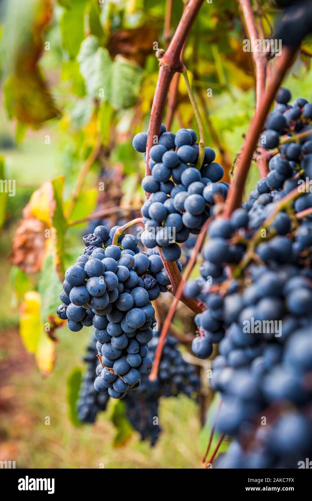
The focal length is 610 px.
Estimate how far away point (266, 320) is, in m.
0.32
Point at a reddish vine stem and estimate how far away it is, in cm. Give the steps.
Position in the image: (255, 133)
Edge pixels: (226, 217), (288, 47)
Size in pixels = sqrt((288 - 226)^2 + (217 - 47)^2) = 181 px
True size: about 10.1 cm
Distance = focal length * true size / size in pixels = 610 * 10.1 / 181 = 34.0 cm
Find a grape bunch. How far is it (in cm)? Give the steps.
Position in the image: (115, 305)
Edge pixels: (103, 226), (121, 397)
Size in pixels = sqrt((121 - 103)^2 + (397 - 226)^2) = 172 px
True size: about 11.6 cm
Distance = focal length * true size / size in pixels = 610 * 11.6 / 172 = 41.1 cm
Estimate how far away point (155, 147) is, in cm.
38.7
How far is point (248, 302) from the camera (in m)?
0.33
